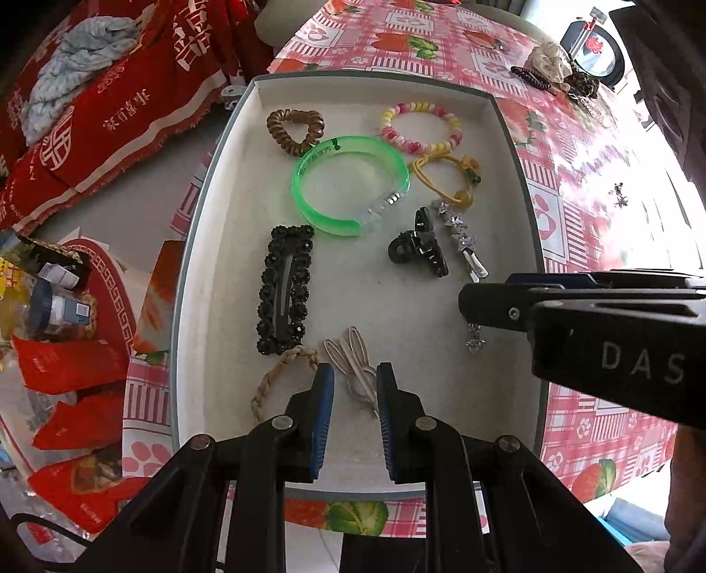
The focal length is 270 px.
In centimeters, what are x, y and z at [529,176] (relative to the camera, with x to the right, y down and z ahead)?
(15.6, -11.3, 19.1)

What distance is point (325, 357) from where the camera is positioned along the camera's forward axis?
0.496 ft

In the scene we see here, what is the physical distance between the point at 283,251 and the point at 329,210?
40 millimetres

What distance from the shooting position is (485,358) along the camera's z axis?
6.01 inches

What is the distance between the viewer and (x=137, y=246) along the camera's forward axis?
0.72m

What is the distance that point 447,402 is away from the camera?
14.7 cm

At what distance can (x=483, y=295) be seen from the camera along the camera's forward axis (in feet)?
0.39

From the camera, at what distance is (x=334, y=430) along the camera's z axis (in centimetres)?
14.4

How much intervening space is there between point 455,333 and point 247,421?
135 mm

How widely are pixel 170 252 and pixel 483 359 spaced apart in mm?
212

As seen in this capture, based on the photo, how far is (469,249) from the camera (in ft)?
0.52

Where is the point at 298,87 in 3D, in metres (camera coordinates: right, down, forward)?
(-0.049, -0.180, 0.173)

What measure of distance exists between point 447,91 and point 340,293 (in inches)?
7.66

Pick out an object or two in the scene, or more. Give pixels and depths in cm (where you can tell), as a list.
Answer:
- grey-rimmed tray (485, 176): 17.6 cm
- beige bunny clip (353, 357): 15.1 cm
- small silver earring (618, 194)
- green bangle (348, 184)
- dark beaded clip (532, 78)
- star clip (460, 238): 16.1 cm

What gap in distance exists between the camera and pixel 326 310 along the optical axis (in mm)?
156

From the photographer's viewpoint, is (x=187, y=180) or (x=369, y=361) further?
(x=187, y=180)

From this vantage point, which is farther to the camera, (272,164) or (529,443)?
(272,164)

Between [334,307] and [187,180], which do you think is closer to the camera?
[334,307]
